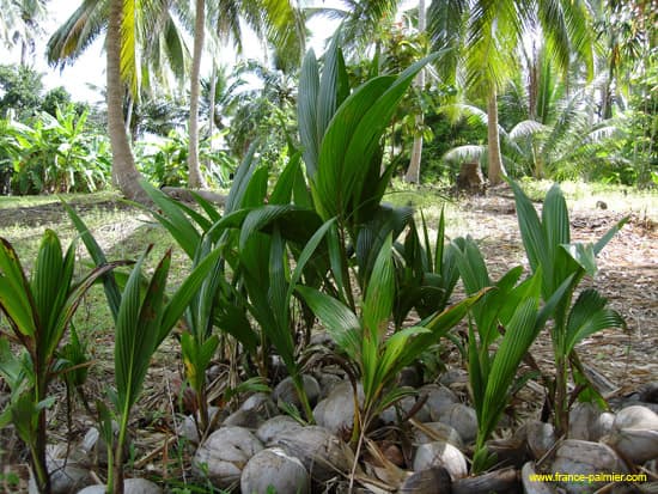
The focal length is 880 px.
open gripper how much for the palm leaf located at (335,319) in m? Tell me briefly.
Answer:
0.09 meters
